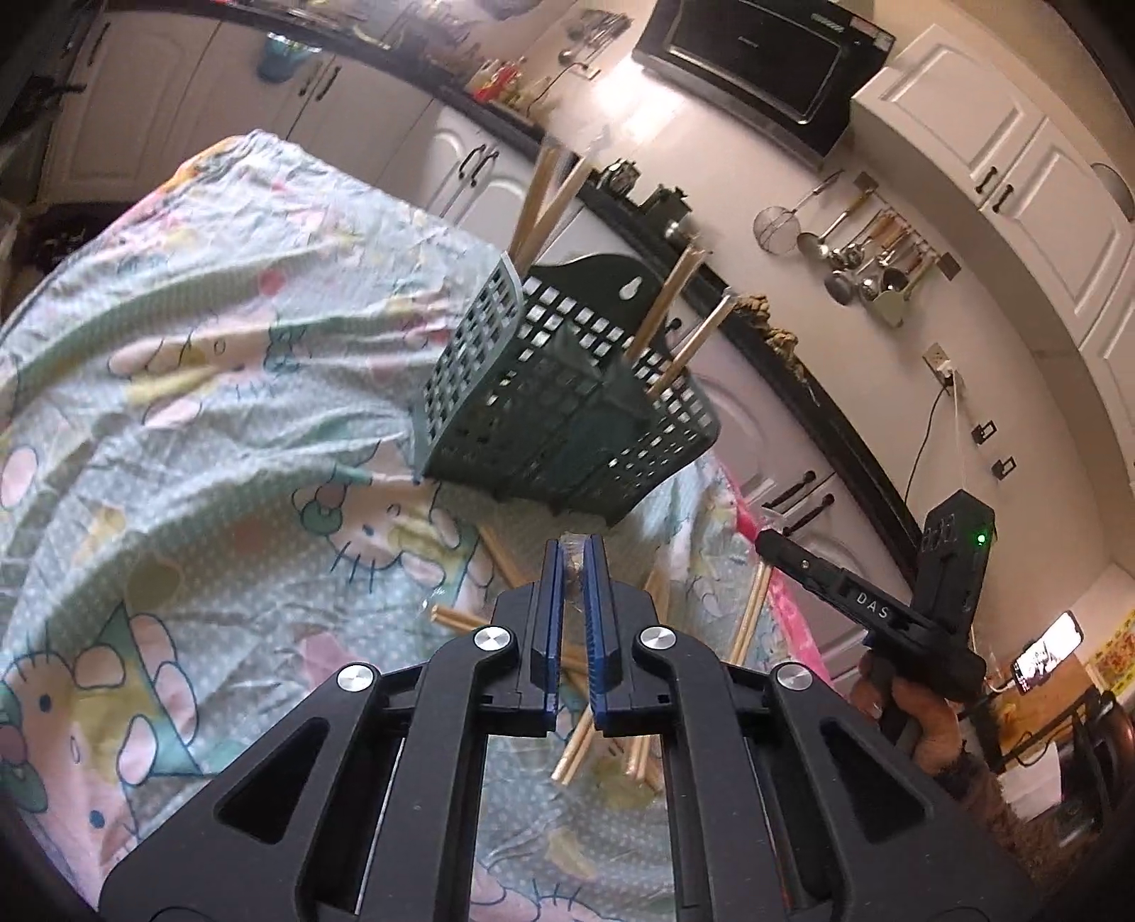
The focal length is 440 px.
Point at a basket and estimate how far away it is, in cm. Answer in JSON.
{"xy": [533, 405], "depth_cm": 22.9}
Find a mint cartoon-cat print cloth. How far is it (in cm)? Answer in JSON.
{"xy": [218, 530], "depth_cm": 13.8}
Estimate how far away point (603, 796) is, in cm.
17.3
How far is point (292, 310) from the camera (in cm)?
25.0
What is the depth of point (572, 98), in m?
1.403
